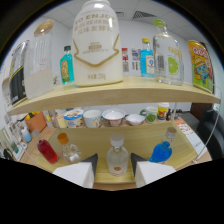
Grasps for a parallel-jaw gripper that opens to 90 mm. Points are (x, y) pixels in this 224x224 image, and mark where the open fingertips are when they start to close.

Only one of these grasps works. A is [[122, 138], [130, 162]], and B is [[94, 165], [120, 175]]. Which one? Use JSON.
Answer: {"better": "A", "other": "misses"}

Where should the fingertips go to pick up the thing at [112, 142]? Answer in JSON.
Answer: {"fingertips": [[106, 164], [125, 139]]}

